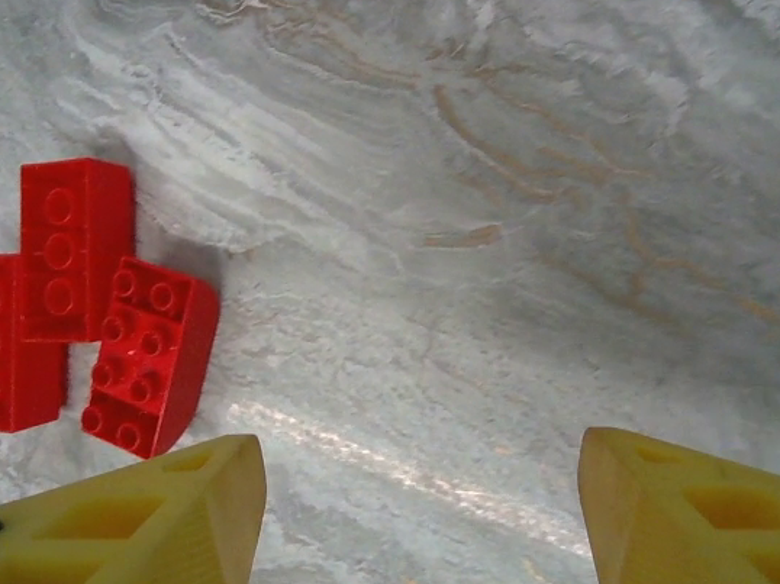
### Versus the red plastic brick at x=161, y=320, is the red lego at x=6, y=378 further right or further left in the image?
left

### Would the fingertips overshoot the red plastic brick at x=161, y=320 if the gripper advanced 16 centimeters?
yes

